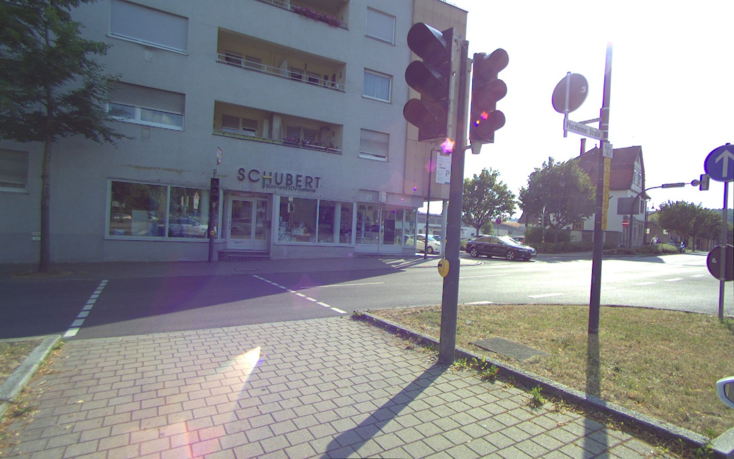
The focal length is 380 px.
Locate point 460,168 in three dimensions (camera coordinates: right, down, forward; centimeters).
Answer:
(104, -70, 432)

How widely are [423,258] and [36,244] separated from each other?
14.9m

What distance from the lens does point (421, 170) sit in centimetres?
1929

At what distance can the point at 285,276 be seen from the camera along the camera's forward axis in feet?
38.4

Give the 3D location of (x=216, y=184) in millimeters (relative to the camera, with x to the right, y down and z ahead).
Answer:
(-6046, -1811, 14869)

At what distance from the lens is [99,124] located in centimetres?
1130

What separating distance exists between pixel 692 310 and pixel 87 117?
15186mm

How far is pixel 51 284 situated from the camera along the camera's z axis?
9.16 metres

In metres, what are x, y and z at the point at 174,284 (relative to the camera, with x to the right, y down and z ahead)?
(-4.92, 1.26, 9.47)

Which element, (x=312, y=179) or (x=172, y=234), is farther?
(x=312, y=179)

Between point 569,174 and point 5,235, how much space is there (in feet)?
127

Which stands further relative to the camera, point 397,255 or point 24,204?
point 397,255

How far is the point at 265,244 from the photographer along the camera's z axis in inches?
653

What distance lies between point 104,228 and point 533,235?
36.8 m

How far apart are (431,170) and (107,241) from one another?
14393 millimetres

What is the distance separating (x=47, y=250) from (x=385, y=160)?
1357 cm

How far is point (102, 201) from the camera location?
13223 millimetres

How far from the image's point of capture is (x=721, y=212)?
2980 inches

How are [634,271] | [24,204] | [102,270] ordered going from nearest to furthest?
[102,270], [24,204], [634,271]

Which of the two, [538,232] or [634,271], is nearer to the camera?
[634,271]

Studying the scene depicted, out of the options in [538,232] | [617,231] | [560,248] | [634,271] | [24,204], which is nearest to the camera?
[24,204]

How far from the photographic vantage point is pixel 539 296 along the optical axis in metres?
8.90

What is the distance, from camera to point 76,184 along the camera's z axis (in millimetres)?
12893
